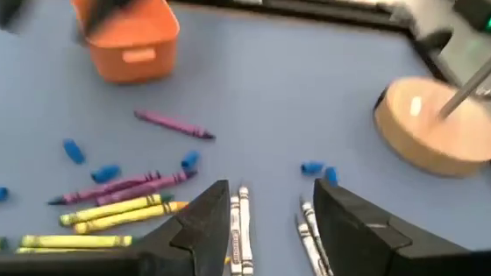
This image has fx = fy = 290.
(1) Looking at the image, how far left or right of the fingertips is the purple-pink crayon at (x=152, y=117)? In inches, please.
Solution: left 4.4 in
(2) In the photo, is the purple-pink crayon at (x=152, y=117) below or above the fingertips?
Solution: above
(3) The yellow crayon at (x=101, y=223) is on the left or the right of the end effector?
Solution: left
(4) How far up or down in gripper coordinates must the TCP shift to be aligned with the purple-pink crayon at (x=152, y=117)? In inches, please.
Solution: down 0.9 in
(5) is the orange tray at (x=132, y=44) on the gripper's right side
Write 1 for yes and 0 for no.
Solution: 0
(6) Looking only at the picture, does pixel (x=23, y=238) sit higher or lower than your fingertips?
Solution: lower
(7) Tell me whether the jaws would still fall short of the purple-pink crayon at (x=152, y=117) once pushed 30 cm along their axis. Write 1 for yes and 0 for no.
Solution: 0
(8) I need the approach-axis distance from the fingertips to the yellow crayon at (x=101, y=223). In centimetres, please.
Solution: 9.8 cm
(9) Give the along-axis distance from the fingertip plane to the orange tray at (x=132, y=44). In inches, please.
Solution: 8.5 in
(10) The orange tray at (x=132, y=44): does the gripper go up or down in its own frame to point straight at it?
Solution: up
